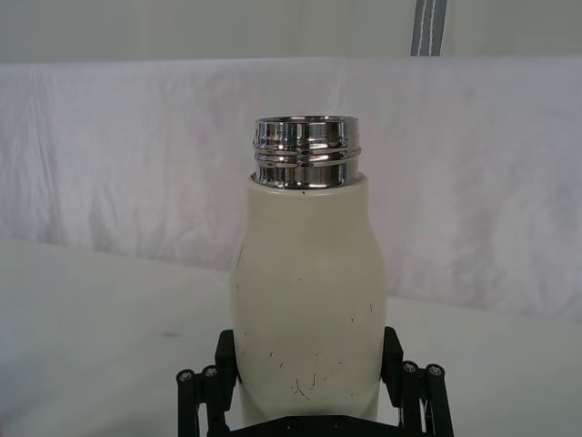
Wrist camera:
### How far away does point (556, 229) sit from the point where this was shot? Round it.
I'd estimate 46 cm.

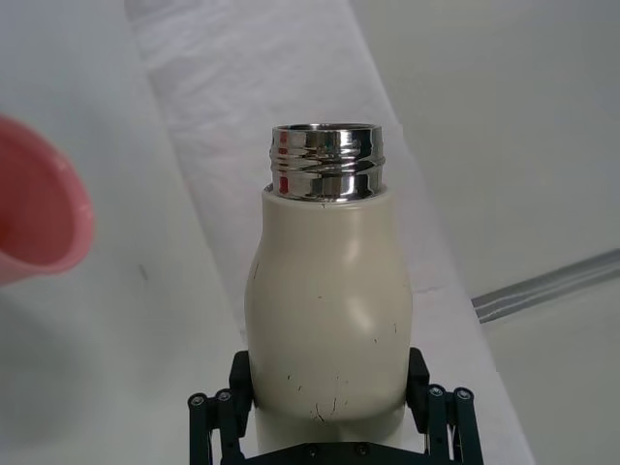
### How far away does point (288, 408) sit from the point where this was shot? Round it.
I'd estimate 15 cm.

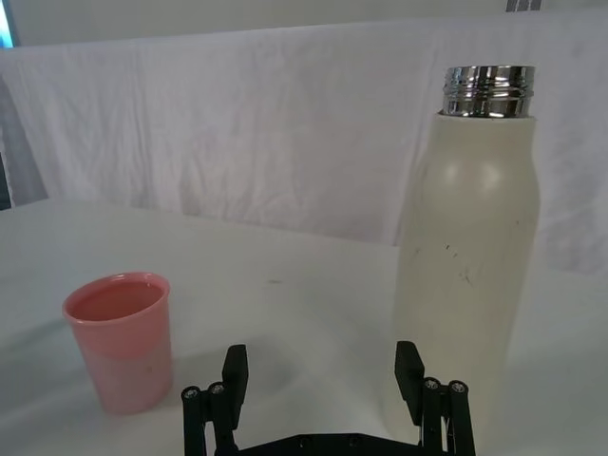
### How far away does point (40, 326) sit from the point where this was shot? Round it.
I'd estimate 37 cm.

